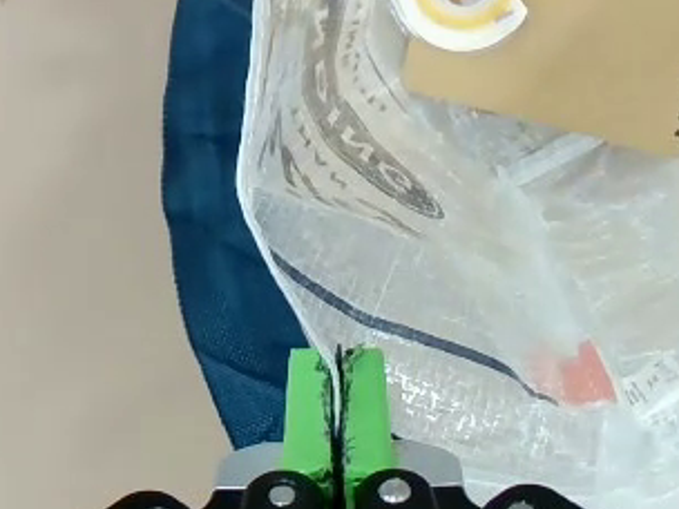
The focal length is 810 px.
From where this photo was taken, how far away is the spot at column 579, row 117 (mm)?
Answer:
366
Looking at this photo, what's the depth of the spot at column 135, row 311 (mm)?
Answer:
423
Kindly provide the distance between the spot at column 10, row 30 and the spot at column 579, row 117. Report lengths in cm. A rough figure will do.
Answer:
28
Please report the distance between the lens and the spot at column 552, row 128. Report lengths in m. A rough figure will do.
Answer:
0.39
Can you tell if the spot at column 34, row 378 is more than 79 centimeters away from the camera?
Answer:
no
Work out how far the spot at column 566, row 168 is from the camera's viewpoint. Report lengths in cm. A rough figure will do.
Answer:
40
